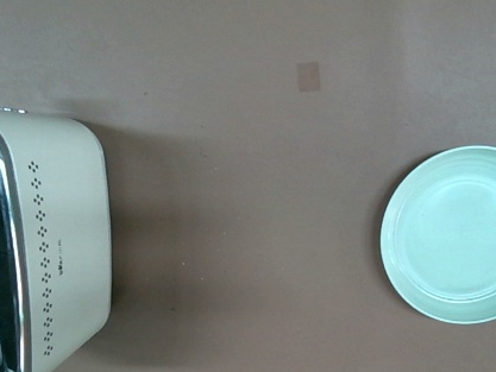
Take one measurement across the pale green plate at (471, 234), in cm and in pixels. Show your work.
Physical span ≈ 19.8 cm
Edge pixels: (471, 146), (471, 322)
Span in pixels = 322 - 146 = 176 px
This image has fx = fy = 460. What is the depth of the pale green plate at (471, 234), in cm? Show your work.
Depth = focal length · physical span / span in pixels = 460 · 19.8 / 176 = 51.8 cm
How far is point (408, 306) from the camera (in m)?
0.54
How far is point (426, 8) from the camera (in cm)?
47.8
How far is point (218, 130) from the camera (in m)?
0.50
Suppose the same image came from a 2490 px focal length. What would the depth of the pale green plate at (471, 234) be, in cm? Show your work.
Depth = focal length · physical span / span in pixels = 2490 · 19.8 / 176 = 280.1 cm
